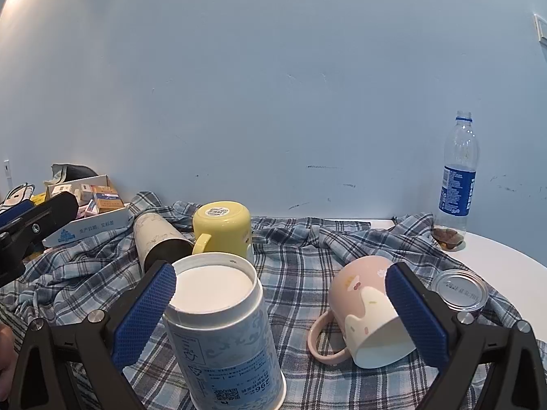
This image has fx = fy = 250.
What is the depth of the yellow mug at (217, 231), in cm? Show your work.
True size ≈ 7.8 cm
Opposite edges: (194, 231), (251, 232)
Apparent size = √((251 − 194)² + (232 − 231)²) = 57 px
Distance = focal length × true size ÷ apparent size = 250 × 7.8 ÷ 57 = 34.2 cm
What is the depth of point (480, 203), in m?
0.461
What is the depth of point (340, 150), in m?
0.478
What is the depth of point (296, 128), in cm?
47.6
